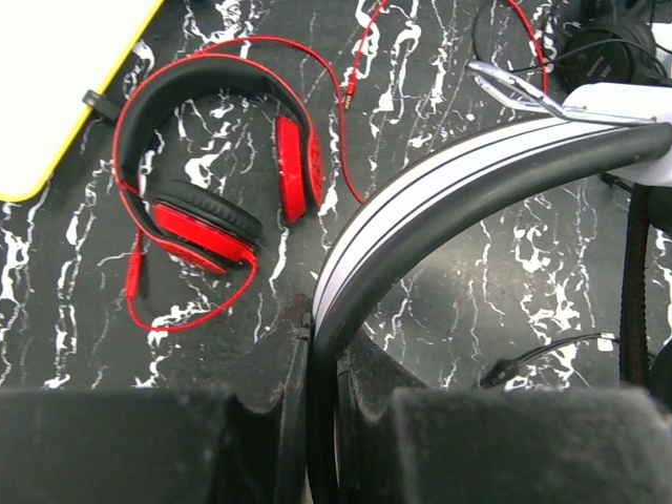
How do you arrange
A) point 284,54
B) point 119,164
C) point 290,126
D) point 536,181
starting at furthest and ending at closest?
point 284,54
point 119,164
point 290,126
point 536,181

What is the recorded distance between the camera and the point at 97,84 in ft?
1.343

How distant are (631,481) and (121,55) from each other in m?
0.486

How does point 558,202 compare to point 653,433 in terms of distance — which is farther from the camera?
point 558,202

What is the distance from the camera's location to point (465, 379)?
398 mm

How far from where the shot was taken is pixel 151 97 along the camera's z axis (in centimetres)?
40.0

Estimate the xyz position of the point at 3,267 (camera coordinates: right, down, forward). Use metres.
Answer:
(-0.312, 0.014, 0.417)

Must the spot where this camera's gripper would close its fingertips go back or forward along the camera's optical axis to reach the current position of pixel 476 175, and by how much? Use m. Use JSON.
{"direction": "back", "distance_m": 0.057}

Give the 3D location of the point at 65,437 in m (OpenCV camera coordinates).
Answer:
(-0.019, 0.013, 0.031)

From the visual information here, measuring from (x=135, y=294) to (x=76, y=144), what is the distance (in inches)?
6.25

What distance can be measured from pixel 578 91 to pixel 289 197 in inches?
10.28

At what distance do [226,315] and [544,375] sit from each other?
0.286 meters

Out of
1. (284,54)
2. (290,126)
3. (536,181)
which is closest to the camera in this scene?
(536,181)

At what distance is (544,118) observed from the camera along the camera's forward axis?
0.099m

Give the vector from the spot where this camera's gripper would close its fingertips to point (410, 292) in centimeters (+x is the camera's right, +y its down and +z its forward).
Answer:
(7.1, 1.7, 25.9)

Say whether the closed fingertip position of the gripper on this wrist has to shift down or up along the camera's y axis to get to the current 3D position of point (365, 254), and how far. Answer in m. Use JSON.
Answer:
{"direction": "up", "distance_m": 0.019}

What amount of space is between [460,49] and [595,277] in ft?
0.810

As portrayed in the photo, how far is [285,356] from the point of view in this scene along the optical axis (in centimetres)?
9.4

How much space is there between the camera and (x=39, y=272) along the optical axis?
16.36 inches

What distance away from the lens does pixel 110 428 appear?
3.1 centimetres

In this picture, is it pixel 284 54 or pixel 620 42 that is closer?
pixel 620 42

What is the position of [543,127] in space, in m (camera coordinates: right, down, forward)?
(0.044, -0.026, 0.096)

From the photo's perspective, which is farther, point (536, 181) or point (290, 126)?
point (290, 126)

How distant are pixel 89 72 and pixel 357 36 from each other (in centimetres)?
25.0

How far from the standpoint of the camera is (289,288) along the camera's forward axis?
41.0cm

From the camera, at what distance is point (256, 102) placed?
434 mm

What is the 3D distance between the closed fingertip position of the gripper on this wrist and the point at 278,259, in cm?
26.9
